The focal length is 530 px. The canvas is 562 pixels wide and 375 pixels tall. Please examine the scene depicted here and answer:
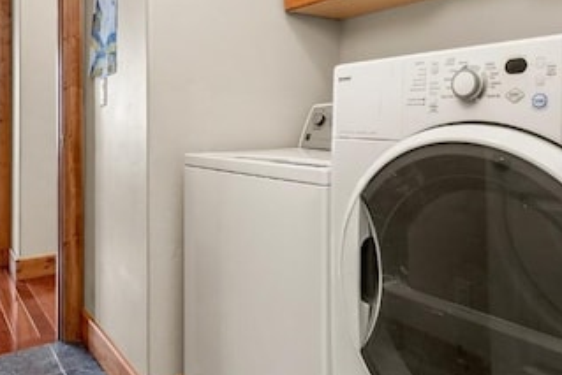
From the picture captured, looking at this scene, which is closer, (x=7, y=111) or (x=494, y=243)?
(x=494, y=243)

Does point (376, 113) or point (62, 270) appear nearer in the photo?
point (376, 113)

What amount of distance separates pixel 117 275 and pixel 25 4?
2.08 m

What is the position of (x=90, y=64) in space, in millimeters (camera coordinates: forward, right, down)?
(2272, -840, -550)

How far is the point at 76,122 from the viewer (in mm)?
2322

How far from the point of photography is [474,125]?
2.90ft

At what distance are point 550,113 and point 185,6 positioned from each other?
51.1 inches

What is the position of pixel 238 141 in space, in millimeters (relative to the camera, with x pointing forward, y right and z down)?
(1917, -155, -174)

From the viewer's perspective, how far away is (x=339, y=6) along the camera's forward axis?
6.19 ft

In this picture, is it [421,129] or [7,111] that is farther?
[7,111]

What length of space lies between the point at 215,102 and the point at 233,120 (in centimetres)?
10

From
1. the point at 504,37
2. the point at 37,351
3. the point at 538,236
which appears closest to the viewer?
the point at 538,236

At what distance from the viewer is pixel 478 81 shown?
0.87 meters

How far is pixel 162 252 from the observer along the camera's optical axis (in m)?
1.80

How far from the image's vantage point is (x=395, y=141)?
1027mm

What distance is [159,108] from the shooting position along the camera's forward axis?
172cm

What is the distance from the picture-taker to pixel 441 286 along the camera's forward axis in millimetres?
991

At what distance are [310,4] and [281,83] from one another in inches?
12.7

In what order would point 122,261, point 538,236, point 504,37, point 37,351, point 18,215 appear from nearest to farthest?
point 538,236 → point 504,37 → point 122,261 → point 37,351 → point 18,215

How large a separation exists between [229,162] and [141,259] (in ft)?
1.80

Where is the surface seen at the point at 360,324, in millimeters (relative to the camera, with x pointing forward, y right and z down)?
(1142, 165, 278)

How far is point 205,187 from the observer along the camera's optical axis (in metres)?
1.63

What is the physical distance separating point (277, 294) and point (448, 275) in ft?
1.70
